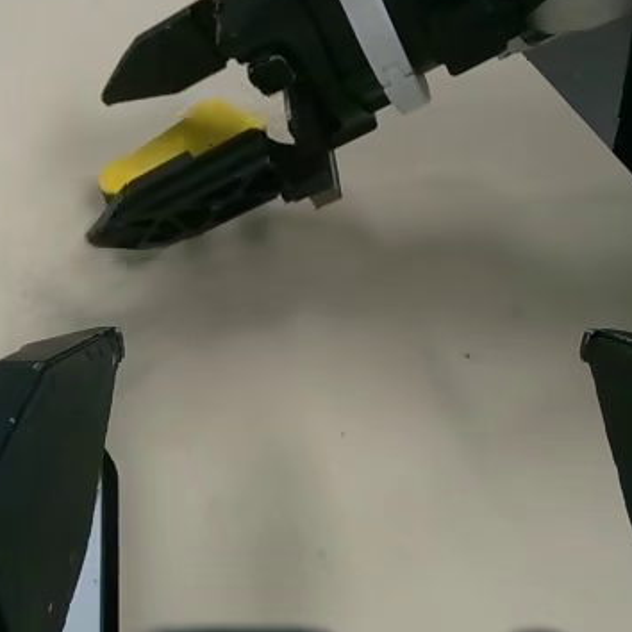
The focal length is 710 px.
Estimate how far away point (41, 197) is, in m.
0.301
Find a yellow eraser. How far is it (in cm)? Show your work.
Location: (213, 120)
Edges: (100, 173), (242, 111)
Apparent size = √((242 − 100)² + (173 − 111)²) = 155 px
True size ≈ 6.1 cm
Distance from the camera = focal length × true size ÷ apparent size = 710 × 6.1 ÷ 155 = 27.9 cm
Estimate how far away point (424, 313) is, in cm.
23.9
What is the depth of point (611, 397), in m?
0.097
